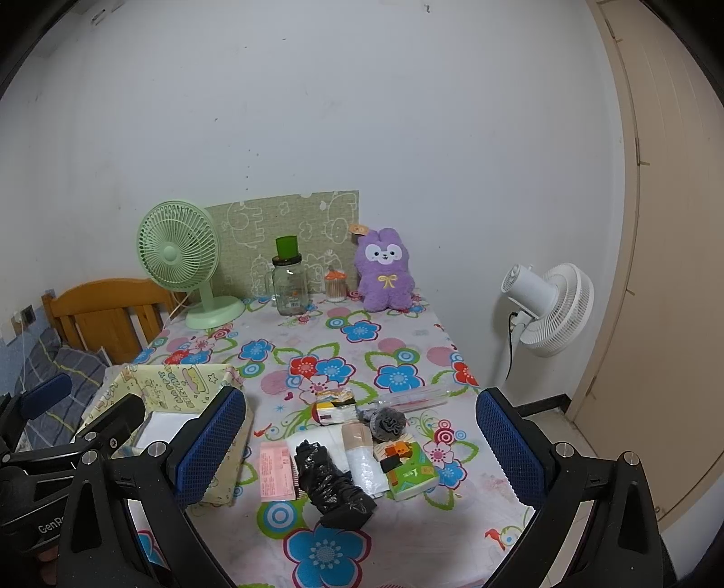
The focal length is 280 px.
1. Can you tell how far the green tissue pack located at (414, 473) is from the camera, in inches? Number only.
10.1
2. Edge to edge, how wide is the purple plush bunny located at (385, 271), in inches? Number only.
5.1
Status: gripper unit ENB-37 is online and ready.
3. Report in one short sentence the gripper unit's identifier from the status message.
The gripper unit's identifier is ENB-37.
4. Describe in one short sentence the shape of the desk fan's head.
The desk fan's head is round.
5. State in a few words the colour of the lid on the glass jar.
Bright green
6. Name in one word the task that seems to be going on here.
Tidying
